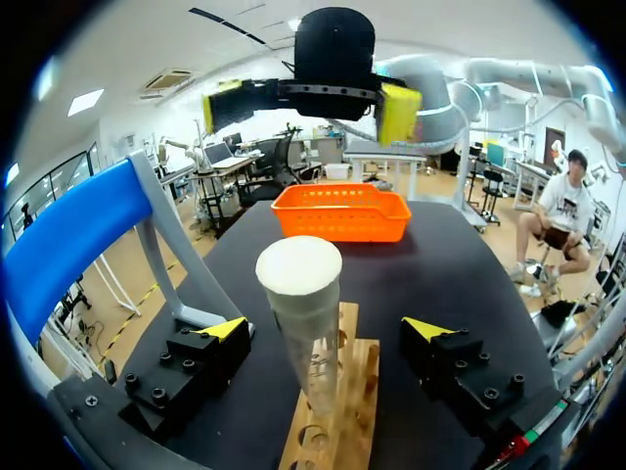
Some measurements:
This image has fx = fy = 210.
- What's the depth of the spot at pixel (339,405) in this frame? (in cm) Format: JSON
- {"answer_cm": 16.8}
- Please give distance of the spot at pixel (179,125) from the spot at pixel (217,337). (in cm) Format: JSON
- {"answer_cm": 609.8}
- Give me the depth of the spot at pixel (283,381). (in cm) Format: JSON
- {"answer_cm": 21.0}
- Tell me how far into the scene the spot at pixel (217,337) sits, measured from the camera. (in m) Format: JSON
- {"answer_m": 0.071}
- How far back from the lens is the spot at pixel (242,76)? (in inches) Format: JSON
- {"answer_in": 130.0}
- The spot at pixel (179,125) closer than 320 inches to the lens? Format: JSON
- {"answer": true}
